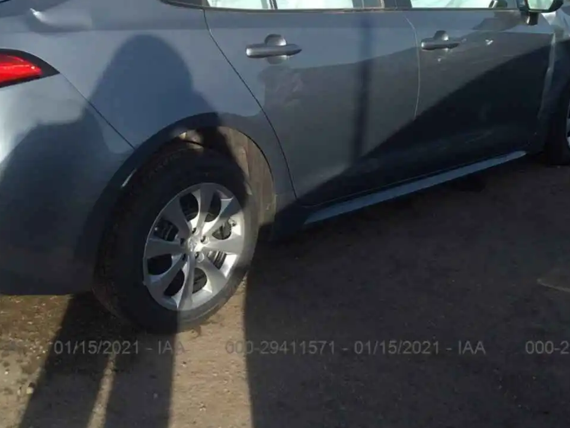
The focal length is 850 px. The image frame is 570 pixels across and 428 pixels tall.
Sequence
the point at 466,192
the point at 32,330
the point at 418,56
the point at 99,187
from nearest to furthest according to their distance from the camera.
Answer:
the point at 99,187, the point at 32,330, the point at 418,56, the point at 466,192

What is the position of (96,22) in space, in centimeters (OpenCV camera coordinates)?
(-62, -63, 272)

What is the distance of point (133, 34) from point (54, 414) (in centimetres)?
128

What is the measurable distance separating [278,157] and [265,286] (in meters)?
0.60

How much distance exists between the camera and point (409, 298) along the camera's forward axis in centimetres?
363

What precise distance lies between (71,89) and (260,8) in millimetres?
954

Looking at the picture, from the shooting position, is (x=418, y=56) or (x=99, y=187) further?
(x=418, y=56)

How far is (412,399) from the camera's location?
299 centimetres

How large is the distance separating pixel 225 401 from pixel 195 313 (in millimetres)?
441

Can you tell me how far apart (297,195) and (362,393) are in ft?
2.94

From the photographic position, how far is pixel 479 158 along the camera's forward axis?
4.48 metres

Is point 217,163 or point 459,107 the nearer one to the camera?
point 217,163

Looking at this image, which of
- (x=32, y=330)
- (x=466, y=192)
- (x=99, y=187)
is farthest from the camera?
(x=466, y=192)

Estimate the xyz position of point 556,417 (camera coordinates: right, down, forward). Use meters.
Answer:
(0.89, 0.66, 2.96)

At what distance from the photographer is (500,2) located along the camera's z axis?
4.35 m

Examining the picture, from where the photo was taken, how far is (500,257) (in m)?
4.04

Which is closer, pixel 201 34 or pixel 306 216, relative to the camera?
pixel 201 34

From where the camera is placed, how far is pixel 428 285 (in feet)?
12.3

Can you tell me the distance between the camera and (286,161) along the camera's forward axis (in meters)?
3.41

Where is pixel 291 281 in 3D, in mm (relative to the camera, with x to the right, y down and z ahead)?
(26, 286, 3711)

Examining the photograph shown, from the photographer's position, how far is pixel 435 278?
150 inches

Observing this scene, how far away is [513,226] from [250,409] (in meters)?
2.04

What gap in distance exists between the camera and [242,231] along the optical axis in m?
3.32
